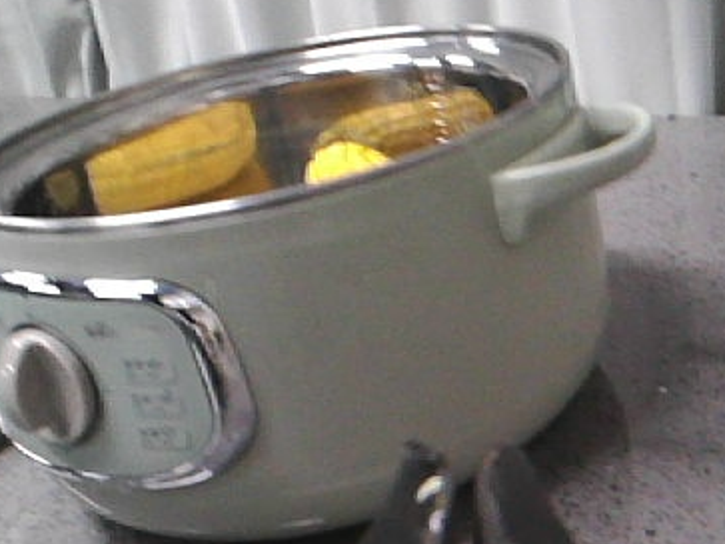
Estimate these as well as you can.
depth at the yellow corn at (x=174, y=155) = 47 cm
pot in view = Yes
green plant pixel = Green plant not found
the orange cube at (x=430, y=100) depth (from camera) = No orange cube visible
